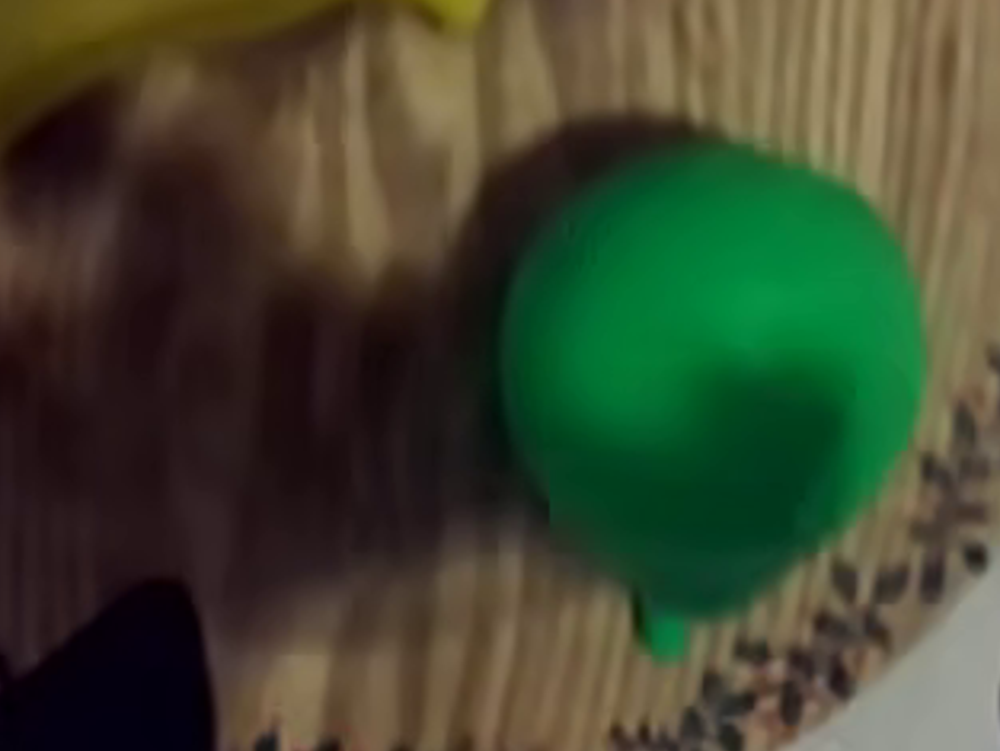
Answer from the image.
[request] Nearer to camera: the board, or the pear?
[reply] The pear
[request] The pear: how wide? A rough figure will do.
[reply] Approx. 7 cm
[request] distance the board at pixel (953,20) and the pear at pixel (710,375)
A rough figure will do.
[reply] Approx. 10 cm
